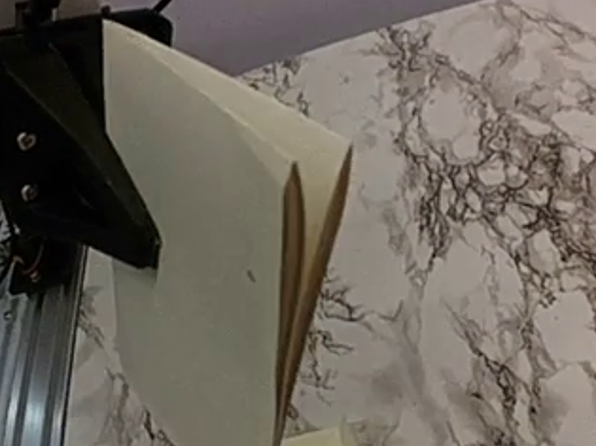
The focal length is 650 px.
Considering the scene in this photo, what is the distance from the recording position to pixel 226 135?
140 mm

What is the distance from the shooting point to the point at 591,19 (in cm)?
63.1

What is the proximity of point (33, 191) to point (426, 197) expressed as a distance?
0.355 metres

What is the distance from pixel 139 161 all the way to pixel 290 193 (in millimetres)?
69

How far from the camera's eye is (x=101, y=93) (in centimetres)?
20.3

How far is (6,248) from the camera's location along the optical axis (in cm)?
63.6

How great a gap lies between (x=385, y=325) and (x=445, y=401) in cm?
7.3

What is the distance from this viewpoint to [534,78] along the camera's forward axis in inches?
23.00

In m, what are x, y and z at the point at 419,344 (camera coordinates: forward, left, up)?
(0.417, -0.080, -0.079)

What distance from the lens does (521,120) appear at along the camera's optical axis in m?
0.548

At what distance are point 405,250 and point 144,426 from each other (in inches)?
8.97

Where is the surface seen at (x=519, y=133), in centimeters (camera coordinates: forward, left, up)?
(53.7, -18.9, 7.9)

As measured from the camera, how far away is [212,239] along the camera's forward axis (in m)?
0.155

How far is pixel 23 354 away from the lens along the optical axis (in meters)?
0.524

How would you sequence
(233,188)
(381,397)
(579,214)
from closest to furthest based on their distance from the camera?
(233,188) → (381,397) → (579,214)

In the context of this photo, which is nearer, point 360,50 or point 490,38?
point 490,38

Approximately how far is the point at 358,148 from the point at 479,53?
177 mm

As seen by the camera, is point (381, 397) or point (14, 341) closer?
point (381, 397)

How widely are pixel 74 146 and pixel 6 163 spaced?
44mm

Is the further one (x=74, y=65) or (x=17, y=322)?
(x=17, y=322)

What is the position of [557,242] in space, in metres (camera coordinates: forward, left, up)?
(0.443, -0.185, -0.011)

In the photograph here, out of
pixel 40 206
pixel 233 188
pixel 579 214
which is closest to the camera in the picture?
pixel 233 188

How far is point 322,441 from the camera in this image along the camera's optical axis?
15.24 inches
